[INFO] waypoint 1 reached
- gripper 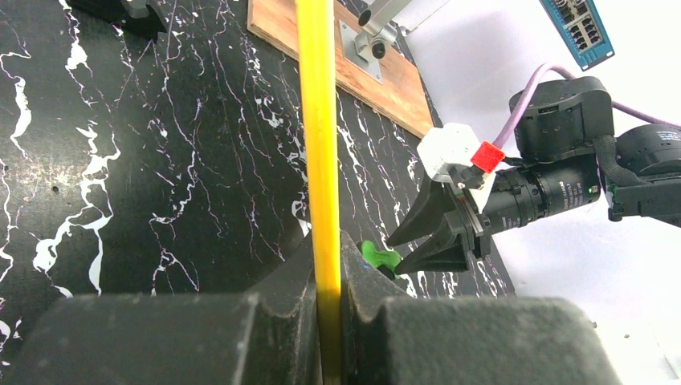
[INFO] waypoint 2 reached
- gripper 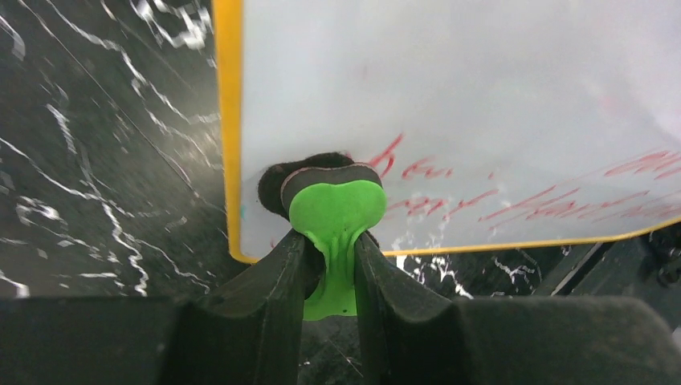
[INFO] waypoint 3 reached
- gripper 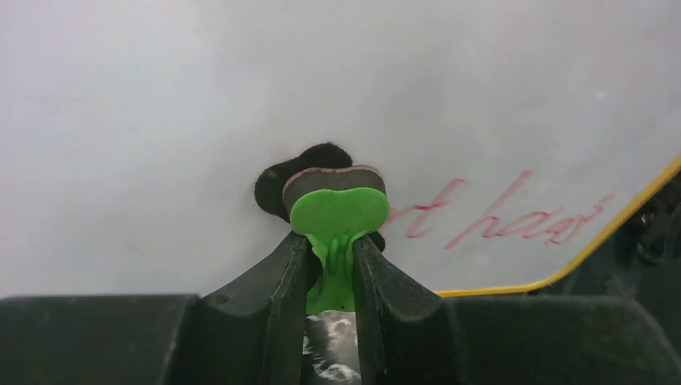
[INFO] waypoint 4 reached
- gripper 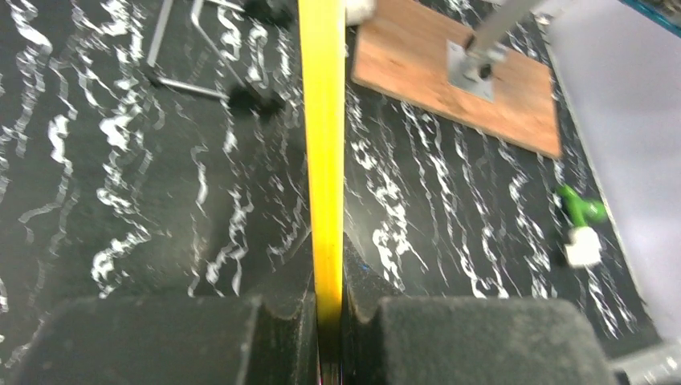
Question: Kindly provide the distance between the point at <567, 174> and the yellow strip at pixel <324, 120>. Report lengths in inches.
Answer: 30.0 inches.

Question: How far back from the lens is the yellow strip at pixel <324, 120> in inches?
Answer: 2.4 inches.

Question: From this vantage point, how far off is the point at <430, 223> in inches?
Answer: 20.2 inches.

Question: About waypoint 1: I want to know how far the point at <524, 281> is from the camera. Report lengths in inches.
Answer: 30.3 inches.

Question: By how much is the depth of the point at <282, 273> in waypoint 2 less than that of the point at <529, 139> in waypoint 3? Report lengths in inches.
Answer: 1.5 inches.

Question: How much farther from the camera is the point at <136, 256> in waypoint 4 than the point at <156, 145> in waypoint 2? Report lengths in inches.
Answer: 5.8 inches.

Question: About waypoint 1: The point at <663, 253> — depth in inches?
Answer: 24.2 inches.

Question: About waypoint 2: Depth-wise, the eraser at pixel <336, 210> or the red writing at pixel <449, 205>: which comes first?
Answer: The eraser.

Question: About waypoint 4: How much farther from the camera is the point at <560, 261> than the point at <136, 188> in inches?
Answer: 8.3 inches.

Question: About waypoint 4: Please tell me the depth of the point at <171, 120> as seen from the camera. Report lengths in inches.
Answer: 16.3 inches.

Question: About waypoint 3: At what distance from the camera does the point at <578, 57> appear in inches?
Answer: 4.5 inches.

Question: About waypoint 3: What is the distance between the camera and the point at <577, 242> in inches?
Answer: 7.3 inches.

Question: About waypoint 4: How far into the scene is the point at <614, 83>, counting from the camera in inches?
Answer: 28.2 inches.

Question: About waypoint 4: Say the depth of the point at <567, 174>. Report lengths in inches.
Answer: 26.4 inches.

